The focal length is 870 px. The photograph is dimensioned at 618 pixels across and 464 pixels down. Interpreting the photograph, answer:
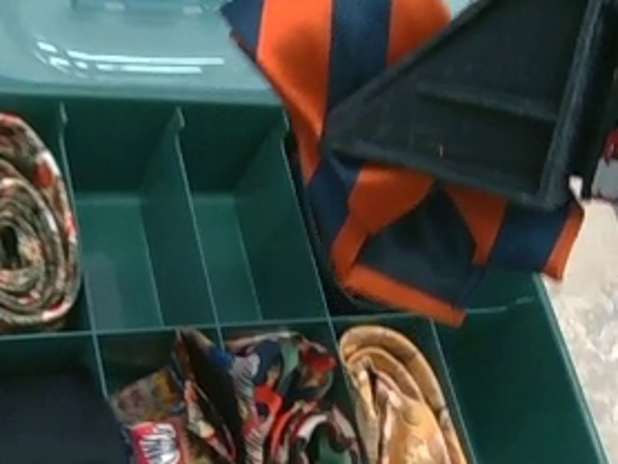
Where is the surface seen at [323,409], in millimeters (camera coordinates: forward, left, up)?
(397, -6, -82)

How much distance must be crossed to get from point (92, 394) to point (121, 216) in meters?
0.143

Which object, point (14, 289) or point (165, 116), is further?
point (165, 116)

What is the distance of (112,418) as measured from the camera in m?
0.348

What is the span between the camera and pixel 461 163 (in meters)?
0.267

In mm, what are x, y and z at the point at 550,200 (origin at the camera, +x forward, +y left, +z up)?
(245, -63, 7)

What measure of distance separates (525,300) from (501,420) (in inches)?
2.68

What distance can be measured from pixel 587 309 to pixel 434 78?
38.8cm

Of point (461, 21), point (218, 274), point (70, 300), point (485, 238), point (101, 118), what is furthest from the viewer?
point (218, 274)

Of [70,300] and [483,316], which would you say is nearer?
[70,300]

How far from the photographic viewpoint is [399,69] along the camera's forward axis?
0.892ft

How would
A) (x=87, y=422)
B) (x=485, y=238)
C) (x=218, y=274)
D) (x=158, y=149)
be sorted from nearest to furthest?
(x=485, y=238) → (x=87, y=422) → (x=158, y=149) → (x=218, y=274)

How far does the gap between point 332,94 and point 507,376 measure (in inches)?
9.99

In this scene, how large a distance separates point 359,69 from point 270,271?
206 mm

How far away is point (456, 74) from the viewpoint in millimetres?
265

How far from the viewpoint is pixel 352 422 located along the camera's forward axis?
0.400 metres

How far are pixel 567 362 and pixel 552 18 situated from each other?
25.3 centimetres

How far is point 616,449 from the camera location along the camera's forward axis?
56.2cm

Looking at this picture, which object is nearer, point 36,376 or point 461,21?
point 461,21

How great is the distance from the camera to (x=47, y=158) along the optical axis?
393mm

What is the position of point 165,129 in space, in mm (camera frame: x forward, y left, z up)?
(442, 73, 51)

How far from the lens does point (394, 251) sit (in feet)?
1.005

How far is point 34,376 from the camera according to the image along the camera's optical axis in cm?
36.4
